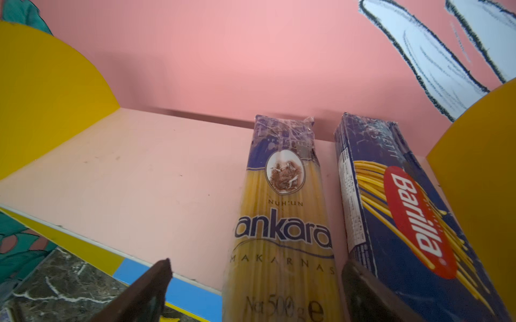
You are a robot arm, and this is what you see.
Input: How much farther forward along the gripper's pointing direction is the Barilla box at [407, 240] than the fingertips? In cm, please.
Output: 1.9
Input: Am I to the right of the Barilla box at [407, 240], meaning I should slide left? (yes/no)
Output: no
